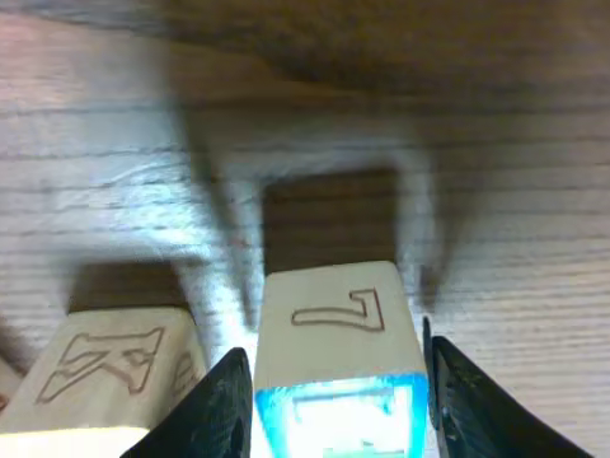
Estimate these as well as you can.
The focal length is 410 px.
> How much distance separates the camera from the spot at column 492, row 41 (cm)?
6.7 centimeters.
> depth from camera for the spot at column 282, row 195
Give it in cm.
8.2 centimeters.
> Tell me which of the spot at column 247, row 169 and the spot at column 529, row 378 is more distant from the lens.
The spot at column 529, row 378.
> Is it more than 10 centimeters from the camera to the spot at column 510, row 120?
Nope.
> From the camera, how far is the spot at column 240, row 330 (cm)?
10.2 centimeters.
